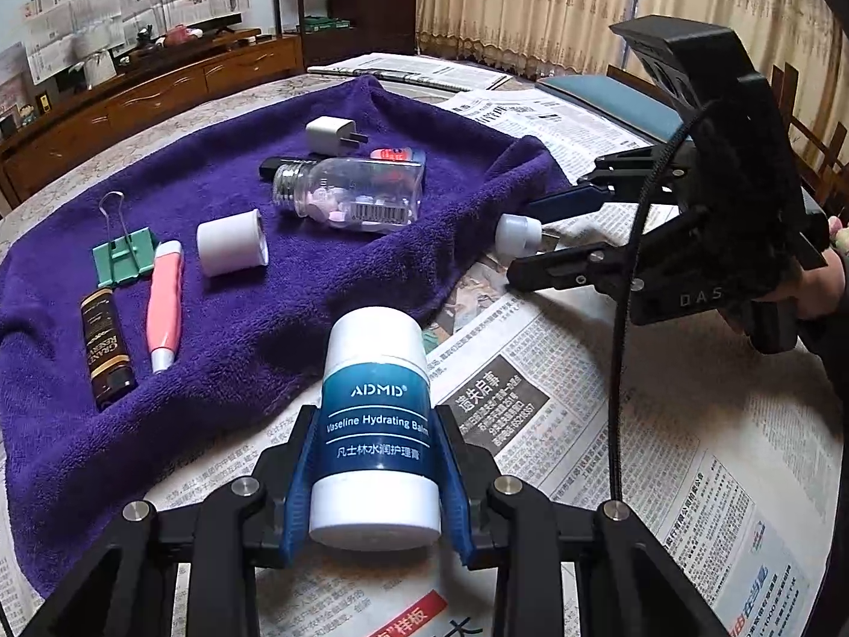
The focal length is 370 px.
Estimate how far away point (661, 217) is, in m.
0.235
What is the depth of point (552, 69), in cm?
175.1
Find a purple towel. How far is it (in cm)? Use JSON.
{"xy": [254, 329], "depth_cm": 12.0}
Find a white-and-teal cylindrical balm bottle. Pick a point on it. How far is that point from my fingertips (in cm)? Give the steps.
Where the fingertips would meet: pixel (374, 420), depth ≈ 13.1 cm
White-and-teal cylindrical balm bottle: pixel (375, 498), depth ≈ 8.1 cm
Ahead = object depth - fingertip depth = 8.1 - 13.1 = -5.0 cm
Right of the fingertips ≈ 0.0 cm
Down from the fingertips ≈ 0.6 cm
Straight-line distance = √(ahead² + right² + down²) = √((-5.0)² + 0.0² + 0.6²) = 5.0 cm
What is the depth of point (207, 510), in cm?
6.7
